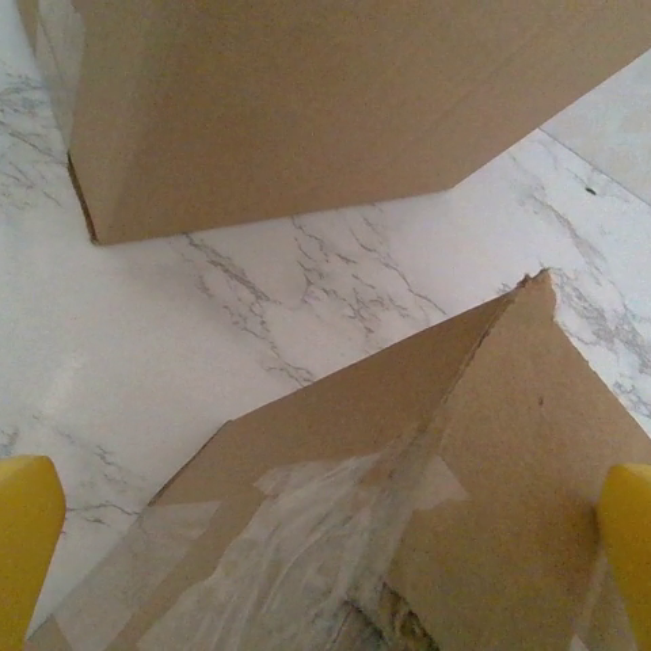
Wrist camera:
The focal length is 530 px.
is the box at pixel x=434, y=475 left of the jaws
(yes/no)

no

